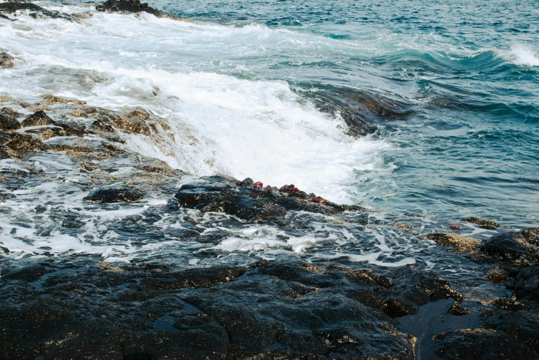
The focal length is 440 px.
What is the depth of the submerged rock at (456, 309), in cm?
421.9
